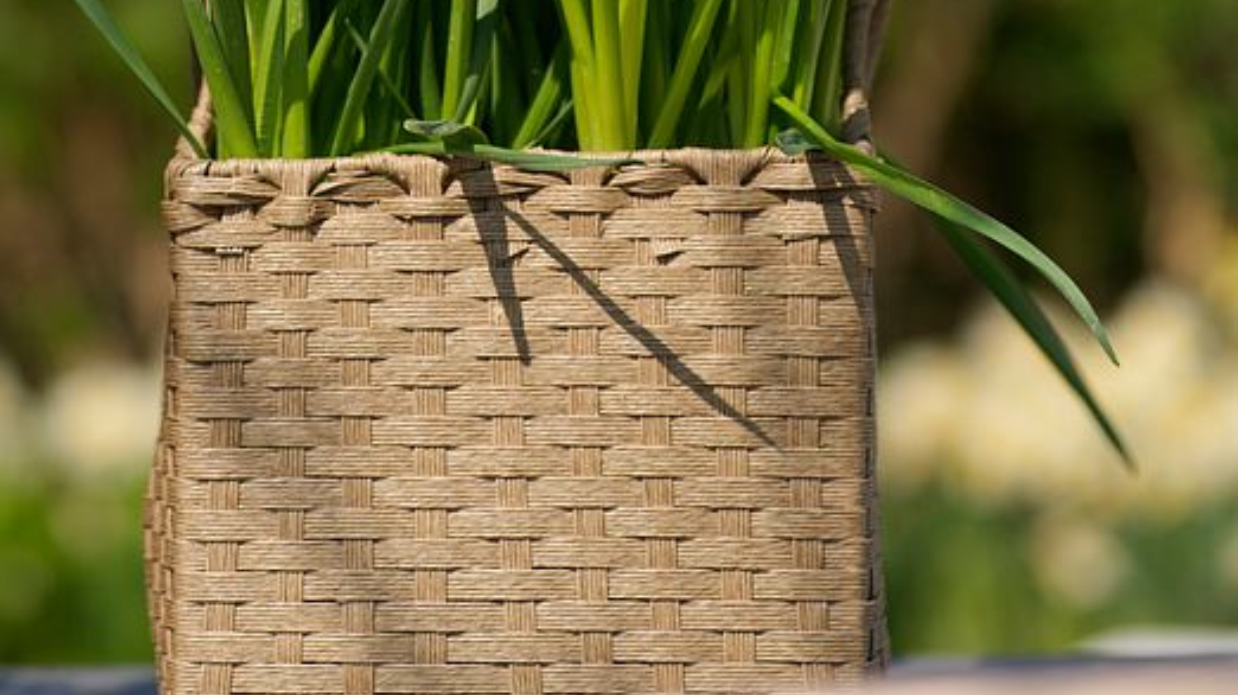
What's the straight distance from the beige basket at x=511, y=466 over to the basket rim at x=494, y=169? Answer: 8.3 cm
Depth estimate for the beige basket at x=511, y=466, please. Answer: 105.5 cm
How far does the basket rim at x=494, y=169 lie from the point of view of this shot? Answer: 105.3 cm
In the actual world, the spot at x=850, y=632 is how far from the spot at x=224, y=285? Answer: 20.1 cm
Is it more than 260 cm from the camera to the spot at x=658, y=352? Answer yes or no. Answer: No
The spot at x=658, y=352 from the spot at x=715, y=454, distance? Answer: 3.3 cm
